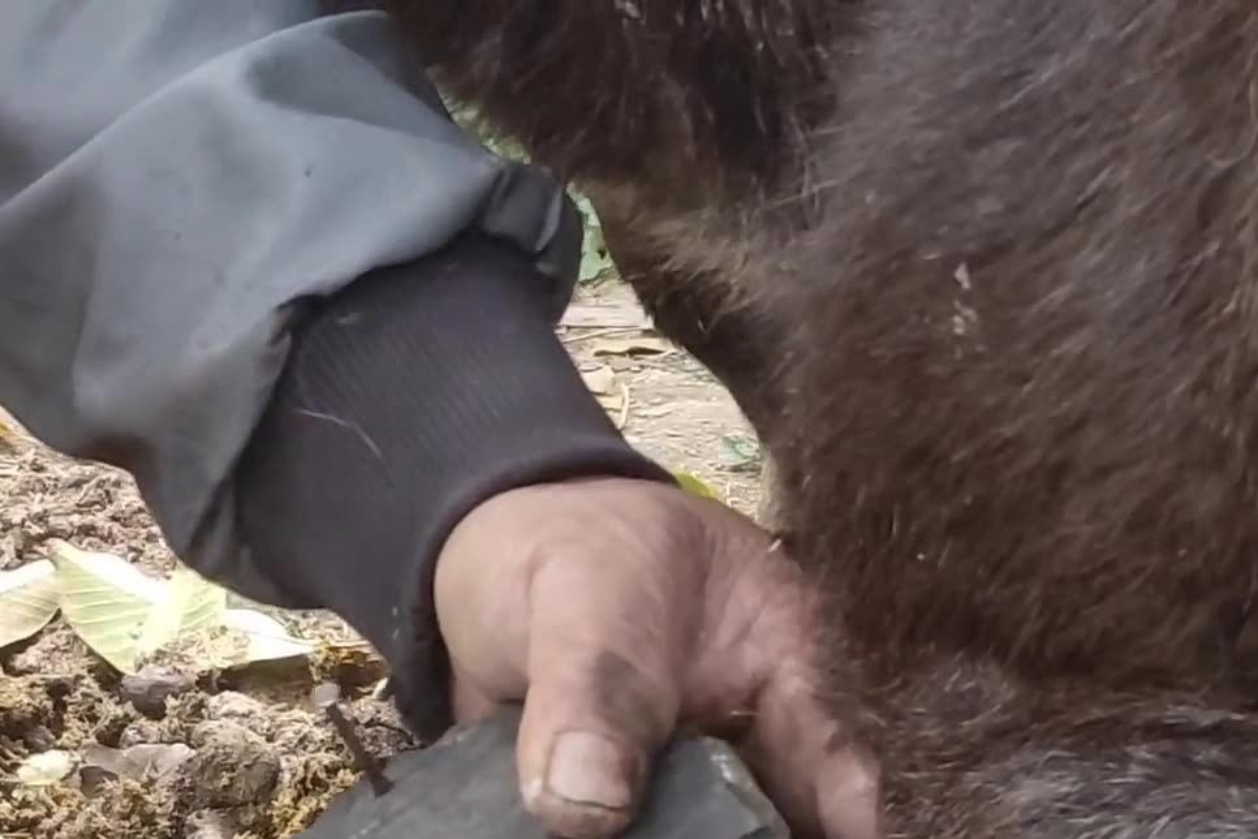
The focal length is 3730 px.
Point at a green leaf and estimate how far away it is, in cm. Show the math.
Position in the image: (162, 615)
Edge pixels: (60, 586), (313, 652)
Size in pixels = √((313 − 60)² + (652 − 586)²) = 261 px
True size ≈ 8.8 cm
Depth = focal length × true size / size in pixels = 3730 × 8.8 / 261 = 125.8 cm
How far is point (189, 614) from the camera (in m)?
1.27
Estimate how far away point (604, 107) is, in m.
0.94
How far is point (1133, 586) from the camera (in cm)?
71.6
